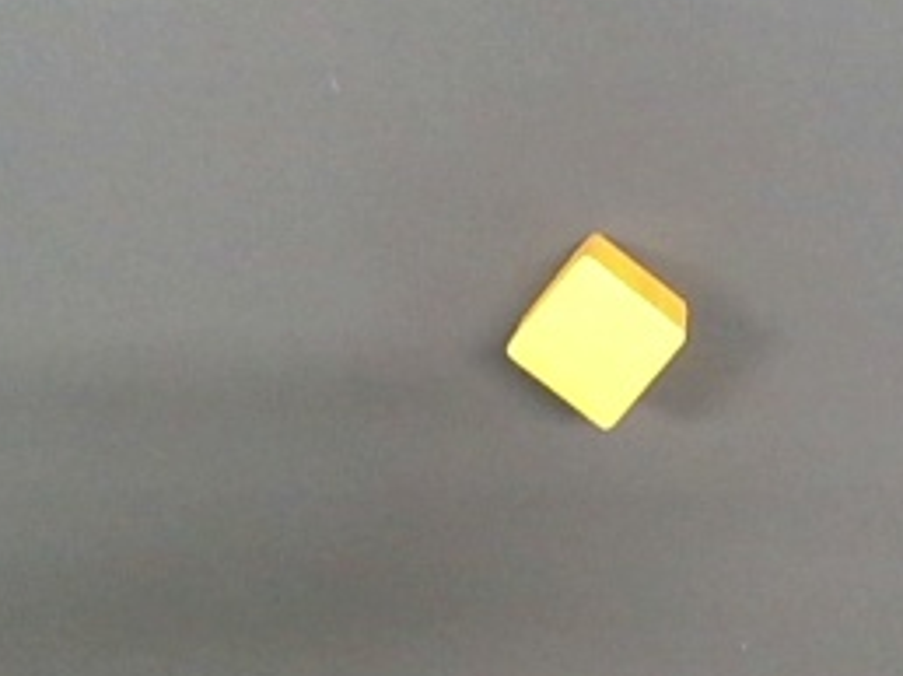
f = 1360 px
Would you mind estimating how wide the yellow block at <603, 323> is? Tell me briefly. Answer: Probably around 52 millimeters.
